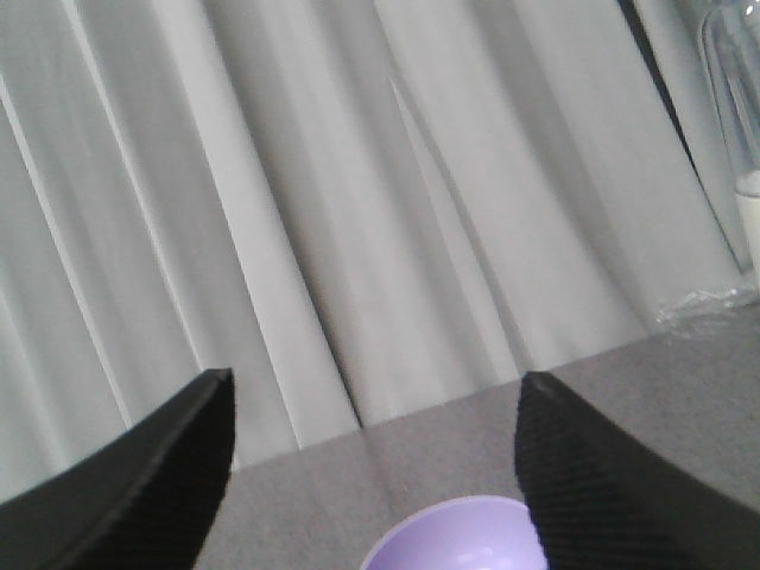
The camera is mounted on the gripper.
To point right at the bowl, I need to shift 76 mm right and 263 mm down.
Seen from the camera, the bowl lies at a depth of 434 mm.
